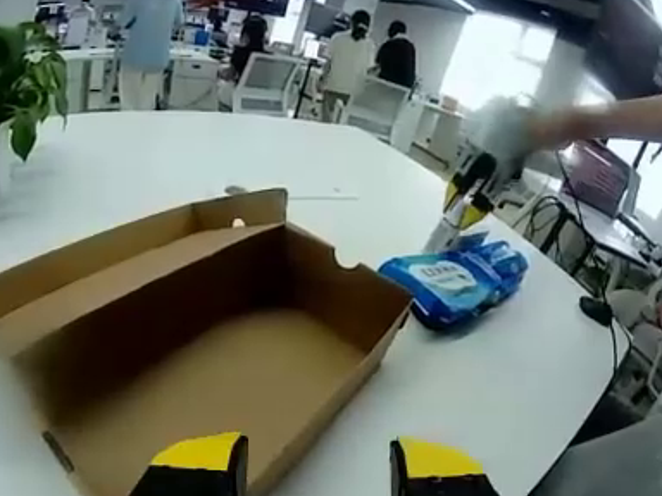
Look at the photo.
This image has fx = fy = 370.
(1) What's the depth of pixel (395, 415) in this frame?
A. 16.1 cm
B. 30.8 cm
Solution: B
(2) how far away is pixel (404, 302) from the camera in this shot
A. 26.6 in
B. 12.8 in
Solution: B
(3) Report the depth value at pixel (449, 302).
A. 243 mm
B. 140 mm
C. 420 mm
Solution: C
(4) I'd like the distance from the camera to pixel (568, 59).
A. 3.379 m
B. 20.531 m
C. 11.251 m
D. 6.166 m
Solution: A
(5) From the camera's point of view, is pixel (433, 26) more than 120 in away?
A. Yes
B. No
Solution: A
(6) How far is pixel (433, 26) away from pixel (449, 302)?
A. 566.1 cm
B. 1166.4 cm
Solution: A
